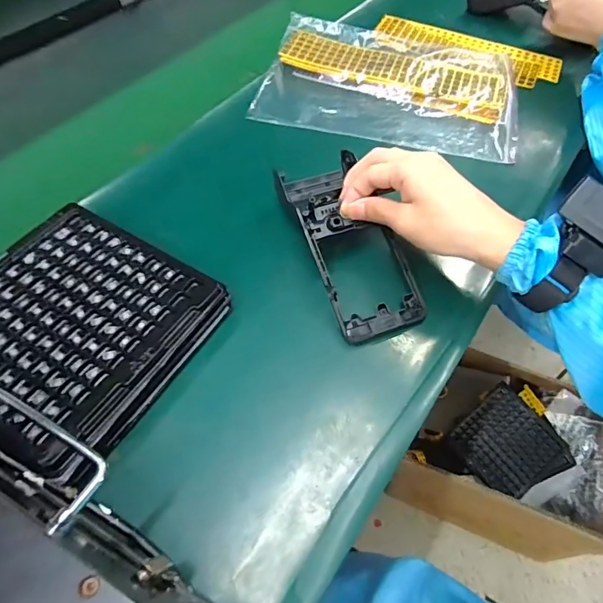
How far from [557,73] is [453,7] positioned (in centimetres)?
19.9

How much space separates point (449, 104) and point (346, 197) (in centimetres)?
22.5

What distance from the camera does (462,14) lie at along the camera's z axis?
2.072ft

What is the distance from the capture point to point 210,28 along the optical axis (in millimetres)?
717

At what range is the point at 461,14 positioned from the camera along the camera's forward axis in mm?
630

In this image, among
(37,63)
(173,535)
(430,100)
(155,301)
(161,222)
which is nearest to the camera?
(173,535)

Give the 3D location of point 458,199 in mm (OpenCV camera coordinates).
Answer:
(116, -75, 320)

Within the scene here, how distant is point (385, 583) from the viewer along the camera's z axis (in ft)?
1.59

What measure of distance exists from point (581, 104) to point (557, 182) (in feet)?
0.46

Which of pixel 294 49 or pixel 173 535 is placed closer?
pixel 173 535

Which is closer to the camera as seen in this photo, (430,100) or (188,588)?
(188,588)

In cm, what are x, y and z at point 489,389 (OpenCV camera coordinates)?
(37.6, 17.4, 86.5)

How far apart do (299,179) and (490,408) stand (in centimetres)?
61.0

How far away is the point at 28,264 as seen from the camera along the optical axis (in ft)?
1.23

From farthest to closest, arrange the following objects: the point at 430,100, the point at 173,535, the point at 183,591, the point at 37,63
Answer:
the point at 37,63 → the point at 430,100 → the point at 173,535 → the point at 183,591

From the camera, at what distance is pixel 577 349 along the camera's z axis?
292mm

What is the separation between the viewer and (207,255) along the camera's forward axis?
397mm

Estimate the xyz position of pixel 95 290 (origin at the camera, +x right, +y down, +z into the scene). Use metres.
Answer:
(-0.152, -0.009, 0.360)

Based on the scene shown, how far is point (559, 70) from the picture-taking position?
536 millimetres

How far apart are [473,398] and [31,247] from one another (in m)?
0.78

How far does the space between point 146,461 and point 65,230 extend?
200 millimetres

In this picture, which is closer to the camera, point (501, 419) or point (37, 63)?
point (37, 63)

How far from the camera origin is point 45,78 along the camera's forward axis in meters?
0.63
